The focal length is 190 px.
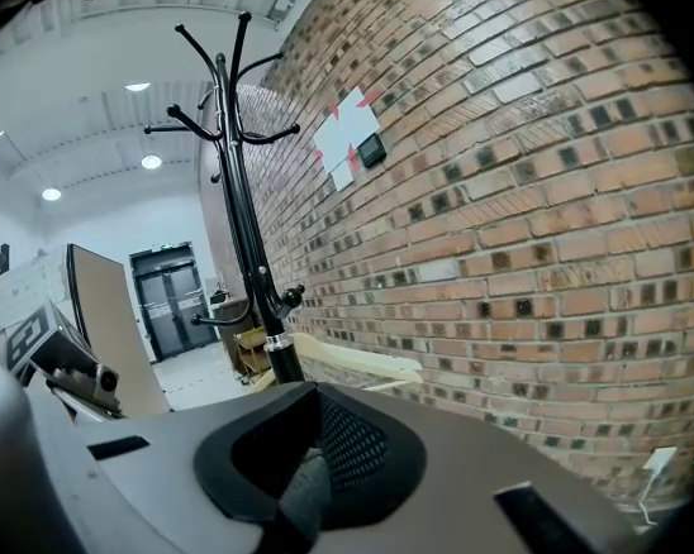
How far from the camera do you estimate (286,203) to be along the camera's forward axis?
40.94 inches

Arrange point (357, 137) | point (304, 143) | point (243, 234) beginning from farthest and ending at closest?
point (304, 143) > point (357, 137) > point (243, 234)

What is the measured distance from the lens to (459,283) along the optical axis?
0.49 meters

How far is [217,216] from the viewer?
2818 millimetres

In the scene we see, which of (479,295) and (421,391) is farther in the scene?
(421,391)

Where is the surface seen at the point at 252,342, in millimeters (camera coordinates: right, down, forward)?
(-734, 510, 1329)

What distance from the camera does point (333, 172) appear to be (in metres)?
0.72

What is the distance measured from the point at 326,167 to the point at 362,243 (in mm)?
364

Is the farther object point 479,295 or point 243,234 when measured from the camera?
point 479,295

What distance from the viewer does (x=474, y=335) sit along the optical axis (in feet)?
1.56

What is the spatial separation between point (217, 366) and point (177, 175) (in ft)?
18.62

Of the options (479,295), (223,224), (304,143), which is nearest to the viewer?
(479,295)

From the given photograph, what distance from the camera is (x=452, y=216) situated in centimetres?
46.5

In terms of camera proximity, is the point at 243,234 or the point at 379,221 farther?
the point at 379,221

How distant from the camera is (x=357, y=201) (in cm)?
67.7

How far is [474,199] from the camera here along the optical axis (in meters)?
0.41

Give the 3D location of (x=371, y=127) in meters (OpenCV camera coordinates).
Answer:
(0.092, -0.491, 0.548)

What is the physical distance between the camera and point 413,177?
51.2 centimetres

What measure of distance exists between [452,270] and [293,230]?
848 mm

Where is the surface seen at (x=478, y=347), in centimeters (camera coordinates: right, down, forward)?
(37.2, 18.9, 47.0)

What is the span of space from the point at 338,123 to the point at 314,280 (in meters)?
0.72

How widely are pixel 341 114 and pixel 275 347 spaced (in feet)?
2.65

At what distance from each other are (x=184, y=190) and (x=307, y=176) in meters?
6.08
